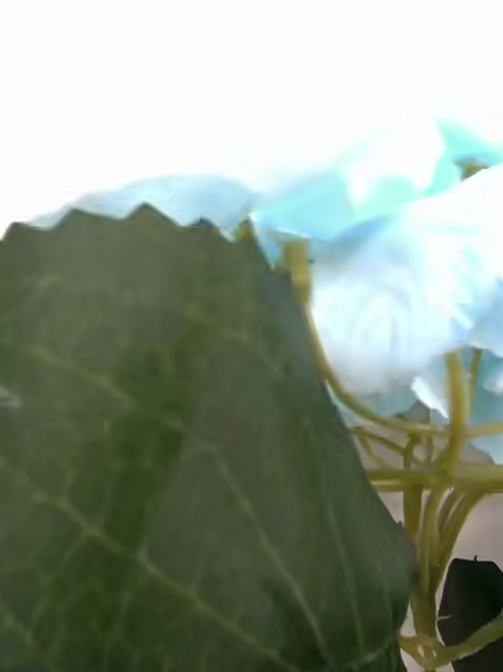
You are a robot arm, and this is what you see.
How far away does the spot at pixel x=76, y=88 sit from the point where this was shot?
Its depth is about 11.8 cm.
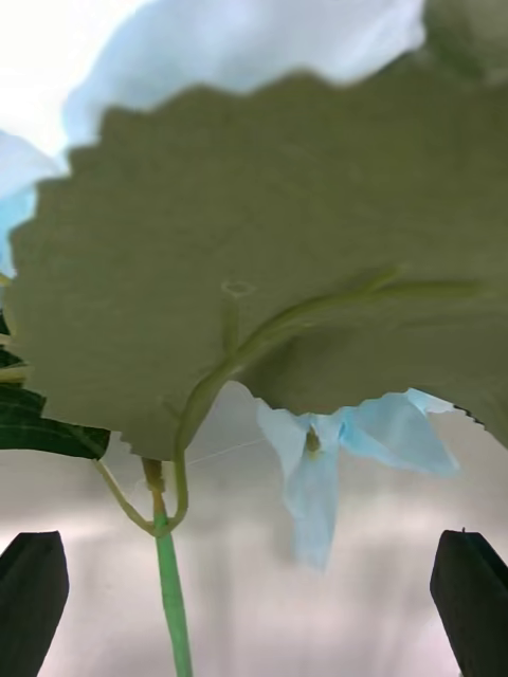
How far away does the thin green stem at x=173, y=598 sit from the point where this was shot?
Its depth is about 13.2 cm.
